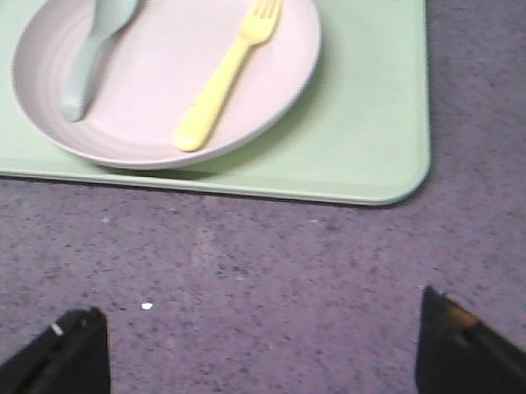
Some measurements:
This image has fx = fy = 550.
<question>Break down the path from the hand to the yellow fork at 227,71 into its three gripper-frame parts.</question>
<answer>It's 2.1cm to the left, 1.2cm up and 31.5cm forward.</answer>
<question>fingertips—the tray at 365,105 distance?</question>
<answer>approx 29.3cm</answer>
<question>how much further forward from the gripper tips to the plate at 167,49</question>
<answer>Approx. 35.2cm.</answer>
<question>What planar nudge makes the fingers point straight at the sage-green spoon at 94,40?</question>
<answer>13.0cm to the left and 2.9cm up, then it's aligned.</answer>
<question>What left/right and up/down correction puts the plate at 167,49 dead ahead of the jaws?</question>
<answer>6.9cm to the left and 2.4cm up to line up with the plate at 167,49.</answer>
<question>Distance the end effector must still advance to draw level with the sage-green spoon at 94,40?</question>
<answer>36.5cm.</answer>
